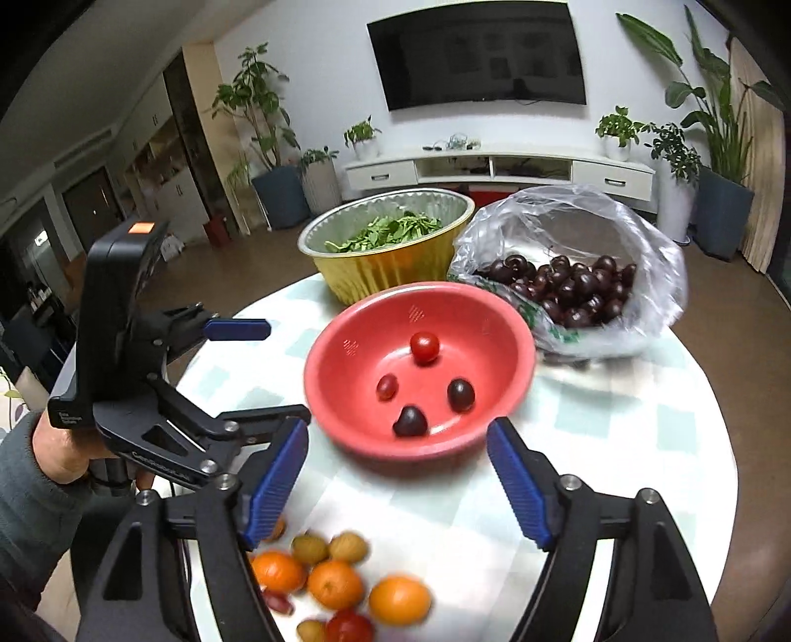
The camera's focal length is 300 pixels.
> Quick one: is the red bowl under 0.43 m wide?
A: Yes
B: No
A
